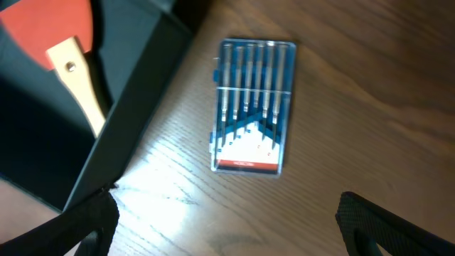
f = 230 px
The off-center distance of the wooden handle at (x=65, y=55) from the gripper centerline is 16.0 centimeters to the left.
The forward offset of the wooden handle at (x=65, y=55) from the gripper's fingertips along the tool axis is 16.4 centimeters.
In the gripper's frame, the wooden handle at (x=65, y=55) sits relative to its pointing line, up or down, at 4.1 centimeters up.
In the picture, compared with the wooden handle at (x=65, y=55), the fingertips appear lower.
